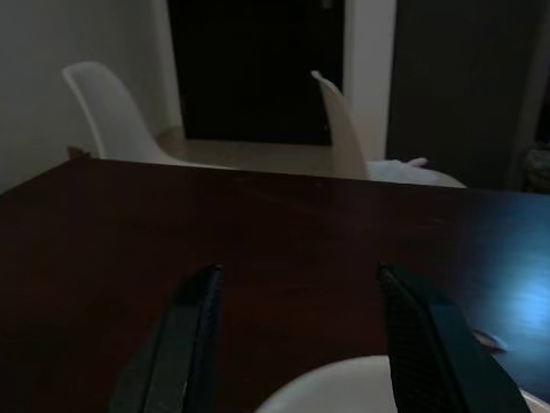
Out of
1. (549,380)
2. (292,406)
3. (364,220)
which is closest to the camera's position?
(292,406)

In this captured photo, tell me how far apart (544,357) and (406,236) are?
159mm

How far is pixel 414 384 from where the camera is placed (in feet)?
0.279

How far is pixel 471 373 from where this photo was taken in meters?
0.073

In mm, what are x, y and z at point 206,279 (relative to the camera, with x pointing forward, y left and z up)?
(96, 14, -15)

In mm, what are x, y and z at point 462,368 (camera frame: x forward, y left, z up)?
(73, -29, -25)

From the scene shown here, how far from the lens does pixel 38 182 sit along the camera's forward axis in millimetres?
606

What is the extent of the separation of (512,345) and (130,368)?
0.921 ft

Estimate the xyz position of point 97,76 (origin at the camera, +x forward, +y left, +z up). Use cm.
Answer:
(114.9, 43.6, 31.9)

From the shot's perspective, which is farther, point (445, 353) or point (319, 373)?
point (319, 373)

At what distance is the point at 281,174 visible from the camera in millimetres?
573

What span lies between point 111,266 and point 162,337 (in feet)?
1.121

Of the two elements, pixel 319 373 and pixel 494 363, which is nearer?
pixel 494 363

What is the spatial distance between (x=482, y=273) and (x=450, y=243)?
0.048 metres

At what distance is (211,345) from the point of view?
85 mm

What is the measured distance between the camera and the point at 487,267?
1.215 ft

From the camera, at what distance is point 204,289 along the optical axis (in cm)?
9.1

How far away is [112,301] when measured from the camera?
347 millimetres

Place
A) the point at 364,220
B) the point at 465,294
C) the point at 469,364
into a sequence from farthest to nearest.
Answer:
the point at 364,220
the point at 465,294
the point at 469,364

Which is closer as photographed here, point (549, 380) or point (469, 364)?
point (469, 364)

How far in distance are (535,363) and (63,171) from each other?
0.590m

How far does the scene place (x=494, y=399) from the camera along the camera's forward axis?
0.228 ft
